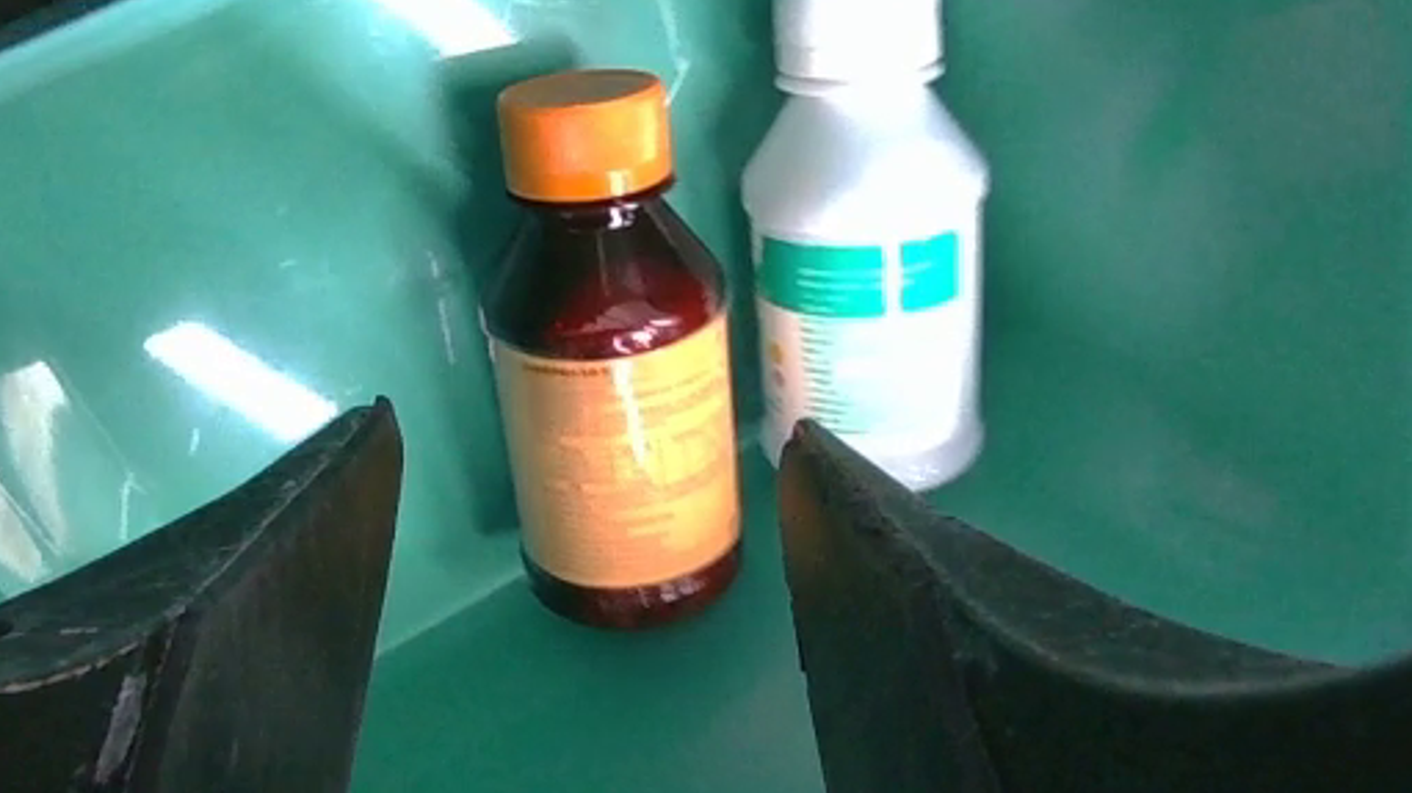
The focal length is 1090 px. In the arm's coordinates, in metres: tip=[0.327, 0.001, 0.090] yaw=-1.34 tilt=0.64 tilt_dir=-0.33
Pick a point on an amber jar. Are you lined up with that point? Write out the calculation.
Amber jar: pixel (606, 297)
Spot straight below the gripper: (499, 339)
Gap right in the picture ≈ 0.016 m
Gap up in the picture ≈ 0.008 m
Picture right, in the arm's axes = (cos(yaw), sin(yaw)) = (cos(-1.34), sin(-1.34)) = (0.229, -0.973)
Picture up, in the arm's axes = (-sin(yaw), cos(yaw)) = (0.973, 0.229)
Move = gap right × picture right + gap up × picture up = 0.016 × (0.229, -0.973) + 0.008 × (0.973, 0.229) = (0.011, -0.014) m
Goal = tip + move = (0.327, 0.001) + (0.011, -0.014) = (0.338, -0.013) m
Length of the move = √(0.011² + (-0.014)²) = 0.018 m
Lined up (within 0.02 m)? 0.018 < 0.02, so yes
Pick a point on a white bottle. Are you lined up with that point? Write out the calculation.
White bottle: pixel (866, 178)
Spot straight below the gripper: (499, 339)
Gap right in the picture ≈ 0.066 m
Gap up in the picture ≈ 0.023 m
Picture right, in the arm's axes = (cos(yaw), sin(yaw)) = (cos(-1.34), sin(-1.34)) = (0.229, -0.973)
Picture up, in the arm's axes = (-sin(yaw), cos(yaw)) = (0.973, 0.229)
Move = gap right × picture right + gap up × picture up = 0.066 × (0.229, -0.973) + 0.023 × (0.973, 0.229) = (0.037, -0.059) m
Goal = tip + move = (0.327, 0.001) + (0.037, -0.059) = (0.364, -0.058) m
Length of the move = √(0.037² + (-0.059)²) = 0.070 m
Lined up (within 0.02 m)? 0.070 ≥ 0.02, so no
